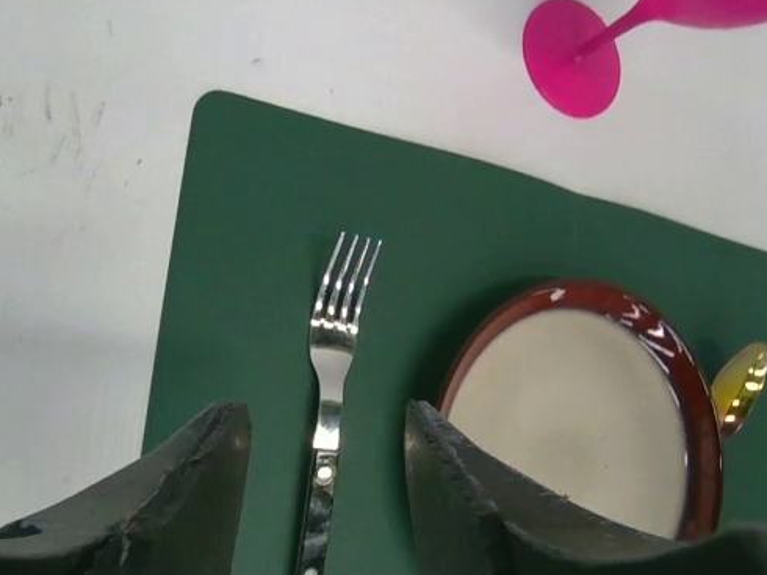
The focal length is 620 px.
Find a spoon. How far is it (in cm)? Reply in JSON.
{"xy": [738, 384], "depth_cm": 36.4}
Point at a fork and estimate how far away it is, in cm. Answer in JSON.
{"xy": [334, 325], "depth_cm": 29.5}
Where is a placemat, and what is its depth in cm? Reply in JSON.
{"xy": [276, 177], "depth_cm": 29.3}
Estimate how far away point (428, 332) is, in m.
0.316
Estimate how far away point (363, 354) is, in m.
0.302
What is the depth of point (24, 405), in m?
0.248
